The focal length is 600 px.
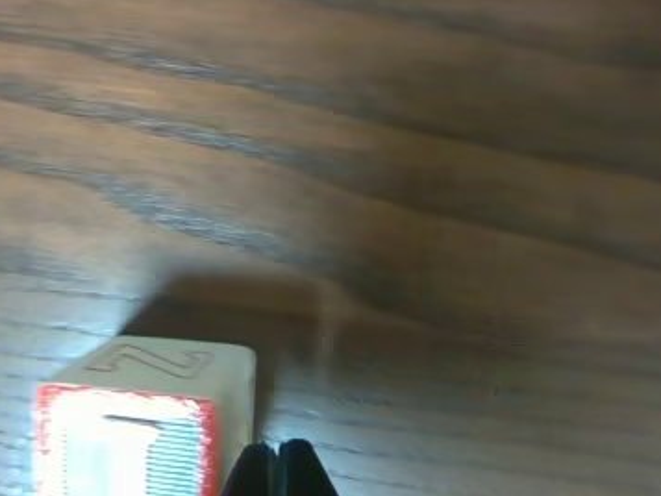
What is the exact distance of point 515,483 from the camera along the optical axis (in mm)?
118

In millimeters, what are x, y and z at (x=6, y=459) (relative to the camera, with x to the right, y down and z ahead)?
(-71, 47, 123)

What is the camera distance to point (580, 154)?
0.11 metres

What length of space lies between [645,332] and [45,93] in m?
0.12

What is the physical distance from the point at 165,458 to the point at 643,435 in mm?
87

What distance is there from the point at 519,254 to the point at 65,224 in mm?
88

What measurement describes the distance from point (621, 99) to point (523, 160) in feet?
0.06

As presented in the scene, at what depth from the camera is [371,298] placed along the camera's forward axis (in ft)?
0.38

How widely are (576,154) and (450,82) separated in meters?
0.03

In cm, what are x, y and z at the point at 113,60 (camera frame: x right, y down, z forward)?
(-4.2, -3.6, 11.4)

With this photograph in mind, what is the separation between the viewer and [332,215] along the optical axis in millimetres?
114

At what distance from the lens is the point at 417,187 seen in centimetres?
11.3

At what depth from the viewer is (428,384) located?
117 millimetres

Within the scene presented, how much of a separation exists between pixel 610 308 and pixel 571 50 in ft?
0.15

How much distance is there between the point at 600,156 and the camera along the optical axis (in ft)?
0.36

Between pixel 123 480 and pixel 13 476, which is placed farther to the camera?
pixel 13 476

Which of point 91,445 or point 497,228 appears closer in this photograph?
point 91,445

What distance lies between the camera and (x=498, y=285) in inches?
4.50

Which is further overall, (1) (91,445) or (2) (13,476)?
(2) (13,476)

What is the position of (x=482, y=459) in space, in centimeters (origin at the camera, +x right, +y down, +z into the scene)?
(2.9, 4.1, 11.8)

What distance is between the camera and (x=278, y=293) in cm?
11.6
